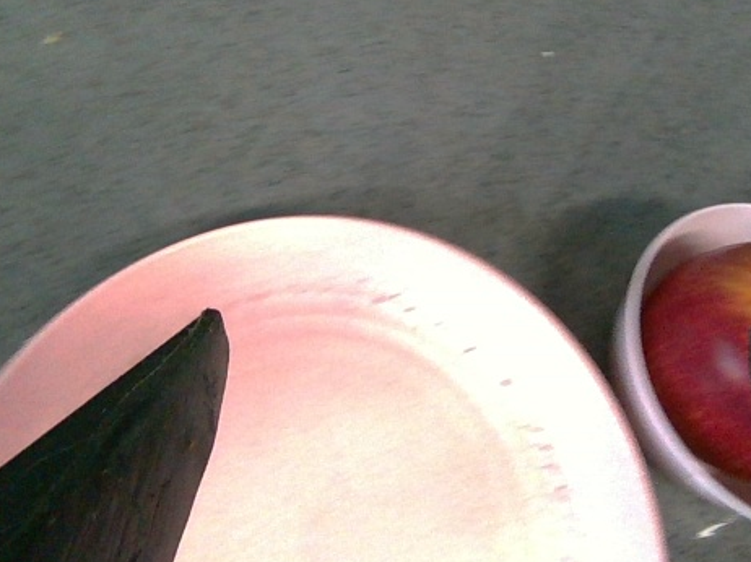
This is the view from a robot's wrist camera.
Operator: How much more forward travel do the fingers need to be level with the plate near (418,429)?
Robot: 87mm.
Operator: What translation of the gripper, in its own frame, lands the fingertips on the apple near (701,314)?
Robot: Right 87mm, down 75mm, forward 96mm.
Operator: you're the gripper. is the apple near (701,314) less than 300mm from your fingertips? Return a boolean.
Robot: True
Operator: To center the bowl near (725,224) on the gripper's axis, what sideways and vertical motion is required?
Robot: Right 111mm, down 66mm.
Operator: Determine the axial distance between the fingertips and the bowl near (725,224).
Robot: 139mm.
